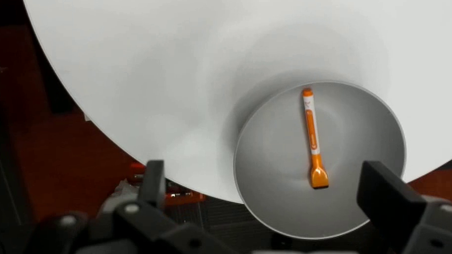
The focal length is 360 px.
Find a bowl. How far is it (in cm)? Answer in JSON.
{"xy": [274, 146], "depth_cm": 41.1}
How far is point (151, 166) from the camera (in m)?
0.148
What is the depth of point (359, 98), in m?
0.362
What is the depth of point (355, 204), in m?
0.382
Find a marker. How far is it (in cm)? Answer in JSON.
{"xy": [311, 132], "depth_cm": 38.2}
